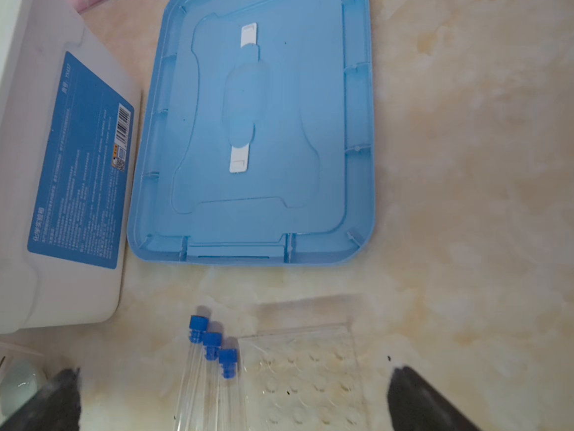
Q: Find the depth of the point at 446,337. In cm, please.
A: 24.4 centimeters
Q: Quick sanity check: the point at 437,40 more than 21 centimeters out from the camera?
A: yep
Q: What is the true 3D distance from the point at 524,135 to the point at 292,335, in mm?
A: 214 millimeters
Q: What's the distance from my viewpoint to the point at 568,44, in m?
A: 0.266 meters
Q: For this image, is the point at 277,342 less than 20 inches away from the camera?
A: yep
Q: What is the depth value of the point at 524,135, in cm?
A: 26.0 centimeters
